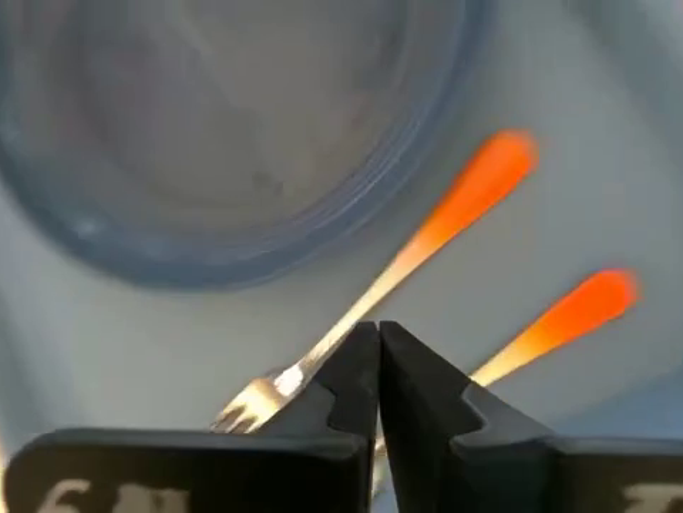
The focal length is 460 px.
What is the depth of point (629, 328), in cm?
16.2
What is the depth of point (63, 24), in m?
0.221
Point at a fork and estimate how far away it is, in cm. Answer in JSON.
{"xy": [501, 164], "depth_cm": 17.2}
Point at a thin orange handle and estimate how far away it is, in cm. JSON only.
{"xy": [602, 298], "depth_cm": 16.5}
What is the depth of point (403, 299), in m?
0.185
